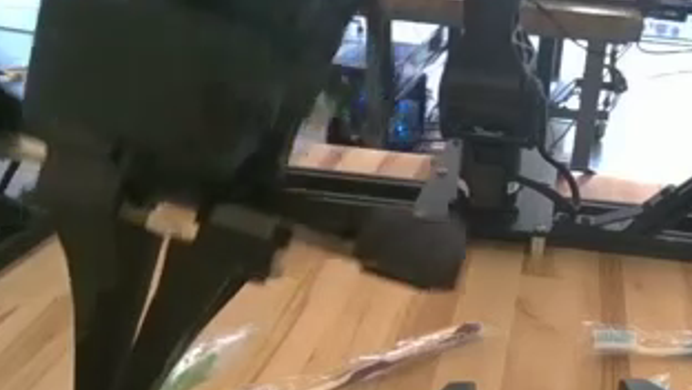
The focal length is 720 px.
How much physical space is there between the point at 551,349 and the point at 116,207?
1.146 ft

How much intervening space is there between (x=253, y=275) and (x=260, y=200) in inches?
0.95

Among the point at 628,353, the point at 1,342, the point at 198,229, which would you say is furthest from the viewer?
the point at 1,342

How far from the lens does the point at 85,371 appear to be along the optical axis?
0.775ft

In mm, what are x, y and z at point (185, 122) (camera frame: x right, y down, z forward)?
(-43, -19, 214)

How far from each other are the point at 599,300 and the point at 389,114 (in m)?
1.66

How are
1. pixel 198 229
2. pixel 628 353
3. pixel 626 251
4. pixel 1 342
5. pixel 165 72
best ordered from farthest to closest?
pixel 626 251 > pixel 1 342 > pixel 628 353 > pixel 198 229 > pixel 165 72

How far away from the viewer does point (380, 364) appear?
1.573 feet

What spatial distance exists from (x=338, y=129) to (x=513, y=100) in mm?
2053

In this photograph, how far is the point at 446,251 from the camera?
0.743 feet

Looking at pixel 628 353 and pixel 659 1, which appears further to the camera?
pixel 659 1

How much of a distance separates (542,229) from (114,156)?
456mm

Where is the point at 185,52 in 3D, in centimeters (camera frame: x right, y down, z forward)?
(-4.2, -3.8, 21.1)

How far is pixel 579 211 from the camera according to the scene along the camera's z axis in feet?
2.09

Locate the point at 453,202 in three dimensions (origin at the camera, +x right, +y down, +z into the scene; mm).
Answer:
(100, 7, 657)

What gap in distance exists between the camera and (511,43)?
1.858 feet

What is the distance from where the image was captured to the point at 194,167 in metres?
0.23

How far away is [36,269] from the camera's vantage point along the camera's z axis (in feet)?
2.03

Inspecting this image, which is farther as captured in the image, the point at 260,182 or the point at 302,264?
the point at 302,264

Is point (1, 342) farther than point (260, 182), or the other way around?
point (1, 342)

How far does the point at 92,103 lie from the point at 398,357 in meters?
0.32

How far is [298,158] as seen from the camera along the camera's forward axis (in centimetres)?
79.9

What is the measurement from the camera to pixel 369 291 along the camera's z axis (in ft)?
1.86
